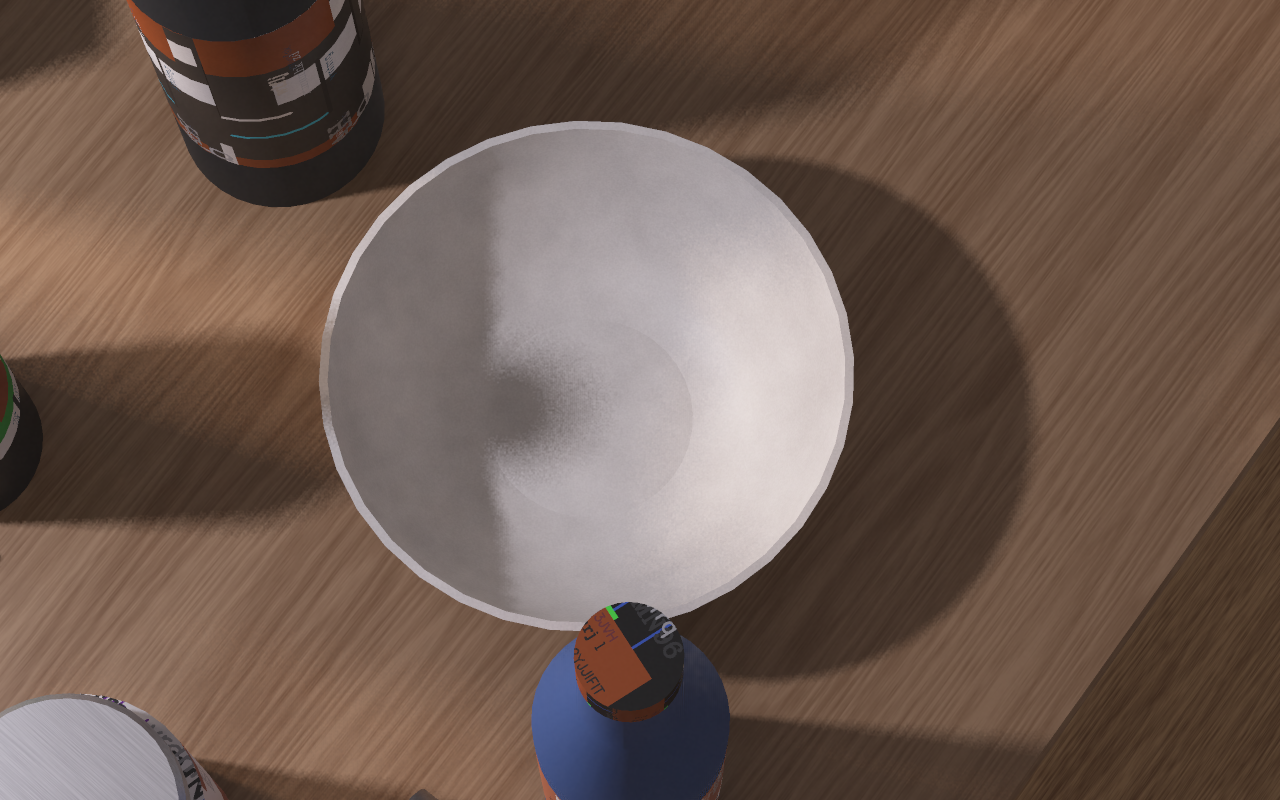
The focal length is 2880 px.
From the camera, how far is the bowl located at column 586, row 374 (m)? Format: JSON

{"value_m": 1.039}

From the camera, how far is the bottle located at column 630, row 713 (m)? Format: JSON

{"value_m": 0.778}

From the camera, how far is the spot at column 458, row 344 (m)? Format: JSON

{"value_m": 1.037}

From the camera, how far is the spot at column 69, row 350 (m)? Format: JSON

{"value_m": 1.047}

